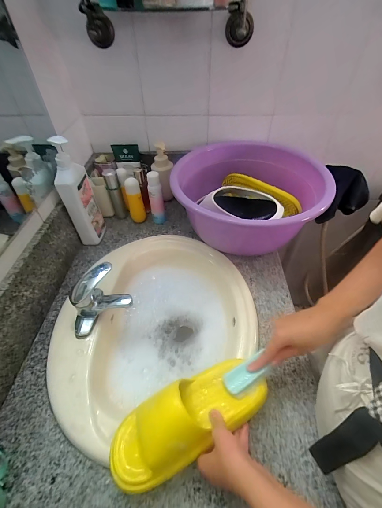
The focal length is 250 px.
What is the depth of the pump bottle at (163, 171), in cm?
84.1
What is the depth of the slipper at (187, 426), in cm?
39.4
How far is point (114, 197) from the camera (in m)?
0.765
